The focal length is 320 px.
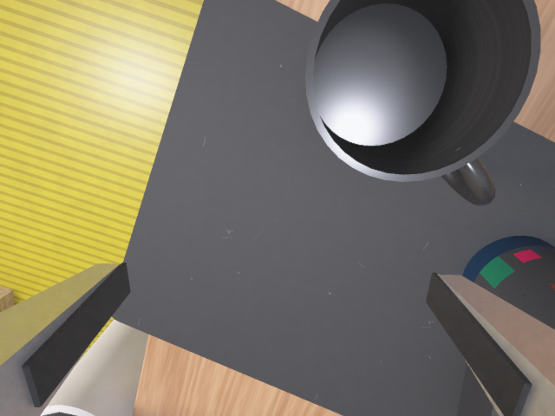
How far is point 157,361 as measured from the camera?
28.8 centimetres

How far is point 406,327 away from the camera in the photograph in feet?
0.816

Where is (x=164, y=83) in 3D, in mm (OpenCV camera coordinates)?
(-335, -368, 937)

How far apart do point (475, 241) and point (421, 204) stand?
48 mm

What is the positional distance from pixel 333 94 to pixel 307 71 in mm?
75

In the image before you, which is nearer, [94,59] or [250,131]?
[250,131]

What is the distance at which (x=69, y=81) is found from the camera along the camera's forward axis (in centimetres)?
95.9

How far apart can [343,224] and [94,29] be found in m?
1.026

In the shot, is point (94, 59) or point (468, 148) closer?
point (468, 148)

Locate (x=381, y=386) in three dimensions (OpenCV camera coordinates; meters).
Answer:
(0.090, 0.153, 0.272)

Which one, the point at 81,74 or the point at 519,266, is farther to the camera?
the point at 81,74

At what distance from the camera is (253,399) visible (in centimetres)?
29.4

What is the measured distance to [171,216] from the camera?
0.234 meters

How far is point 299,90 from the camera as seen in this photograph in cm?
19.5

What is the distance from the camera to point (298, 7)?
0.181 metres

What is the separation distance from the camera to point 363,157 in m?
0.155

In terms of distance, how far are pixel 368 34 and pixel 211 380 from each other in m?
0.301

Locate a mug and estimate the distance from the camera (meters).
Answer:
(421, 85), 0.184 meters
